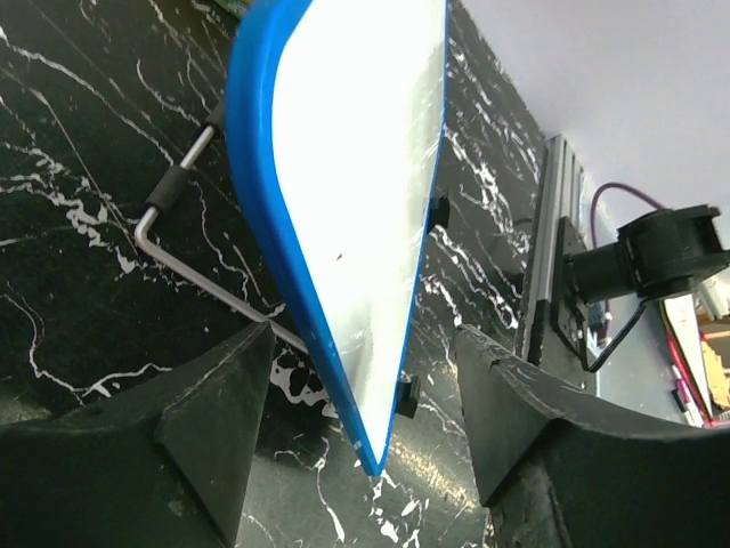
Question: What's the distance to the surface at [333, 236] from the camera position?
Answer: 10.1 cm.

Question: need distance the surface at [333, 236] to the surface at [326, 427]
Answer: 16.1 cm.

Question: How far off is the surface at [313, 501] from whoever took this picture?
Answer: 21.6 cm.

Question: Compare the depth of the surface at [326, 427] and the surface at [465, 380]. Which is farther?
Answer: The surface at [326, 427].

